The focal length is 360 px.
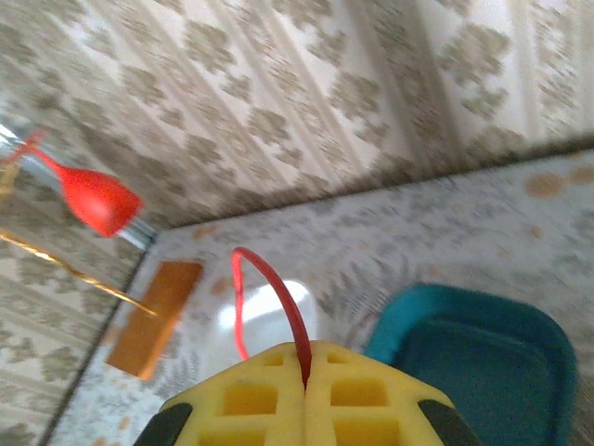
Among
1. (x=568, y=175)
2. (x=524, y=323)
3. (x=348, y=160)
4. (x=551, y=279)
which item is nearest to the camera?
(x=524, y=323)

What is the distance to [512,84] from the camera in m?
0.398

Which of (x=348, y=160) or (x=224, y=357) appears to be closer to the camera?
(x=224, y=357)

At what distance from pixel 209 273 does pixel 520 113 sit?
538mm

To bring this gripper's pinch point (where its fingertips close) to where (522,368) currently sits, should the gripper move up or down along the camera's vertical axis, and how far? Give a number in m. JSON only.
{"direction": "down", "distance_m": 0.098}

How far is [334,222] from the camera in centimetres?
57.4

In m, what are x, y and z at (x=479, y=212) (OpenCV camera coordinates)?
(0.225, -0.013, 0.452)

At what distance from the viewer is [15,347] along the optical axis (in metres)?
0.663

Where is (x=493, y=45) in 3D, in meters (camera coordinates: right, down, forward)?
(0.201, -0.183, 0.372)

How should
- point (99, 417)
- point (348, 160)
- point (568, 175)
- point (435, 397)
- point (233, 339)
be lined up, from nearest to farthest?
1. point (435, 397)
2. point (568, 175)
3. point (233, 339)
4. point (348, 160)
5. point (99, 417)

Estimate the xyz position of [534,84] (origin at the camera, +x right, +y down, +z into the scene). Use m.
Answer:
(0.257, -0.152, 0.392)

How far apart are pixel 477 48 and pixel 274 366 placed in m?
0.416

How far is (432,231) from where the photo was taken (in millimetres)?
470

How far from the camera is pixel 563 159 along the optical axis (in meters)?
0.434

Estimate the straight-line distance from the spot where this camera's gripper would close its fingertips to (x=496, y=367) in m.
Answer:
0.325

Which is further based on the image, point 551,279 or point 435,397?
point 551,279

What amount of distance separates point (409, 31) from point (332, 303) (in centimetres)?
33.6

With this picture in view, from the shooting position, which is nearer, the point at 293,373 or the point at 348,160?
the point at 293,373

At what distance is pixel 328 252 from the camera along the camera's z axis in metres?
0.544

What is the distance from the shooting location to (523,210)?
422 mm

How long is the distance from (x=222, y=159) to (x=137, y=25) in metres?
0.231

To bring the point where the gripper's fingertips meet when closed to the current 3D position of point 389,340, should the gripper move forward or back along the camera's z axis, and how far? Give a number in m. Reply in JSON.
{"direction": "forward", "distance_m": 0.282}

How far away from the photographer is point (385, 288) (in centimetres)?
45.8

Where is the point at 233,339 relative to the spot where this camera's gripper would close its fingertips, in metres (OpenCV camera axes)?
(-0.093, 0.126, 0.406)

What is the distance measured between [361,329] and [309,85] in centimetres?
31.2

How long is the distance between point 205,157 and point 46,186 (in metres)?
0.380

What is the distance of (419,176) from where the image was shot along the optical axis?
541mm
